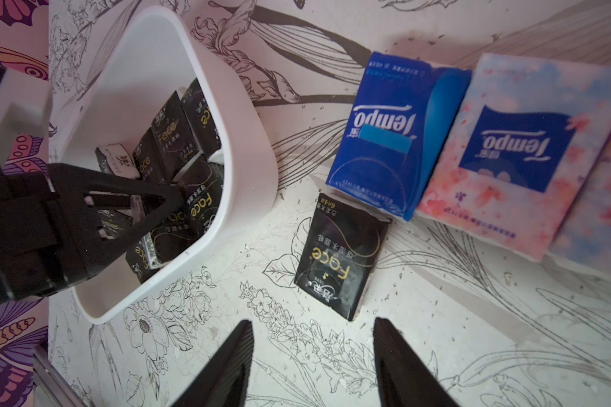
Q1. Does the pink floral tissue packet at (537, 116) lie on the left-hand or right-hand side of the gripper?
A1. Compared with the jaws, the pink floral tissue packet at (537, 116) is off to the right.

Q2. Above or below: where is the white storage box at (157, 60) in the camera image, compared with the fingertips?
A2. The white storage box at (157, 60) appears above the fingertips in the camera image.

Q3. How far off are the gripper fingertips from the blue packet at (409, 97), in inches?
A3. Measured at the fingertips, my distance to the blue packet at (409, 97) is 4.4 inches.

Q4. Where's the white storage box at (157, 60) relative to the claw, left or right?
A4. To bring the tool in line with the white storage box at (157, 60), nudge it left.

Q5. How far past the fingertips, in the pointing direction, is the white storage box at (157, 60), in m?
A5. The gripper's remaining advance to be level with the white storage box at (157, 60) is 0.164 metres.

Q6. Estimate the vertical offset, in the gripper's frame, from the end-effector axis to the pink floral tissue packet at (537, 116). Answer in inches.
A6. The gripper's vertical error to the pink floral tissue packet at (537, 116), expressed in its own frame, is 2.9 inches up.

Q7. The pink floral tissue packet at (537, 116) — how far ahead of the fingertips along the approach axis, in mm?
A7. Along the gripper's pointing direction, the pink floral tissue packet at (537, 116) lies ahead of the fingertips by 38 millimetres.

